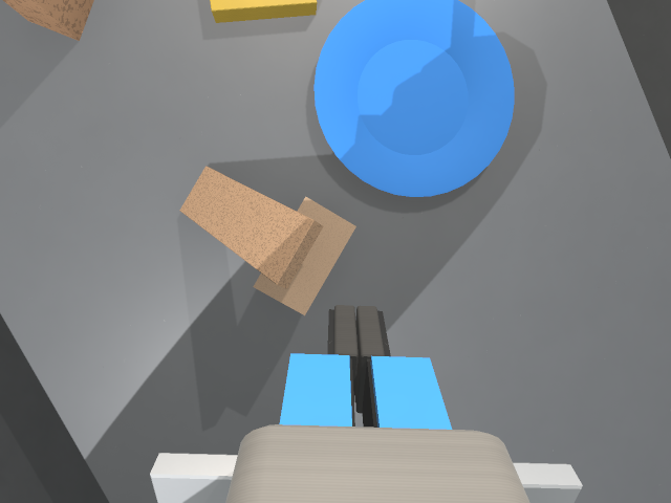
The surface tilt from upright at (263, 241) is 42°.
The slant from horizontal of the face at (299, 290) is 0°.
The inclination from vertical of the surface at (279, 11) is 1°.
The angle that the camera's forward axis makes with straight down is 6°.
